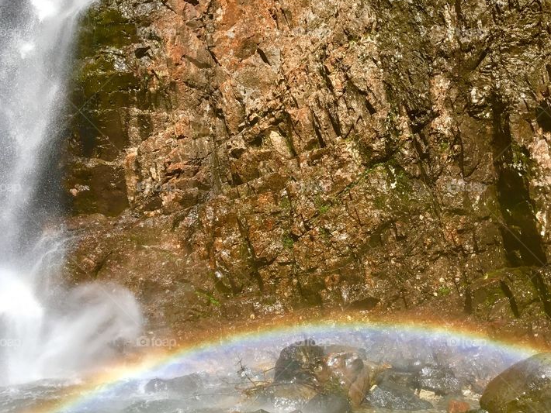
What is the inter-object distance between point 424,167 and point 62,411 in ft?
39.8

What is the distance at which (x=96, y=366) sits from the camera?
14912 millimetres

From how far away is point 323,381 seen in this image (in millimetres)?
11255

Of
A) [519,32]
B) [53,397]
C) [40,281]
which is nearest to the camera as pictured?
[53,397]

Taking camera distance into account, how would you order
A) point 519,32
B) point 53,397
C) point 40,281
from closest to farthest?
point 53,397, point 519,32, point 40,281

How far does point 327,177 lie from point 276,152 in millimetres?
2272

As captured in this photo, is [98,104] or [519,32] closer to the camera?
[519,32]

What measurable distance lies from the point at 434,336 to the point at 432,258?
7.84ft

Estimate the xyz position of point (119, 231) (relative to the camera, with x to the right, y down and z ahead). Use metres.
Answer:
(-5.72, 0.93, 18.00)

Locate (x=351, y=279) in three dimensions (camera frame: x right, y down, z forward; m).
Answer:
(2.44, 2.32, 15.11)

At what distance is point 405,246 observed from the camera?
48.6ft

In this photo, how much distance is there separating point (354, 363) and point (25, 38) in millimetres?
19357

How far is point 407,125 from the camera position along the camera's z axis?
1540 centimetres

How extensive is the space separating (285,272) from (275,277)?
0.37 meters

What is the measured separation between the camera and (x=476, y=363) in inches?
483

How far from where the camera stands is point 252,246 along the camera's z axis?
1639cm

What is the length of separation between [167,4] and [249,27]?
12.7ft

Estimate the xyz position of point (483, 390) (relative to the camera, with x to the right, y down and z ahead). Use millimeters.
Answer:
(4975, 4423, 11095)

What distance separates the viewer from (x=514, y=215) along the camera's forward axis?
13364 mm

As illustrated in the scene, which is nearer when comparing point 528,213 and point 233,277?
point 528,213

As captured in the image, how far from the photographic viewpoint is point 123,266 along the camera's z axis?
16920 mm

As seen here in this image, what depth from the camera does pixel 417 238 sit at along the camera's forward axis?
14747 mm

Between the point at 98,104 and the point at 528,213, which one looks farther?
the point at 98,104
